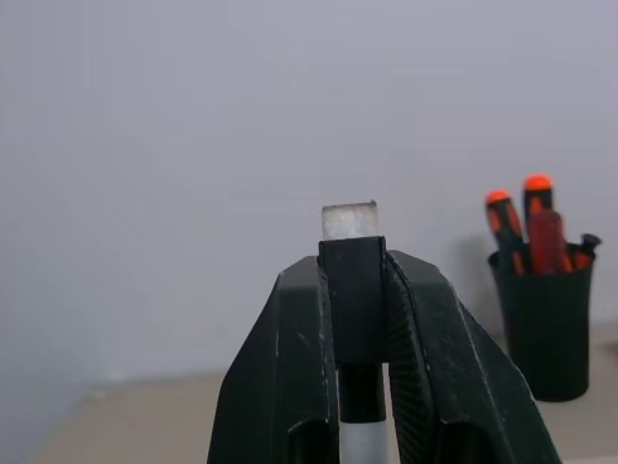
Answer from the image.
### Range to pixel 280,361 (centimeters)? Format: JSON
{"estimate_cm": 6.7}

### How far does pixel 57,381 lie from the point of view of this shot (centimeters)? Format: JSON
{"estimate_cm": 59.2}

### Depth-wise, which is further back, pixel 333,270 or pixel 510,201? Format: JSON
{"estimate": "pixel 510,201"}

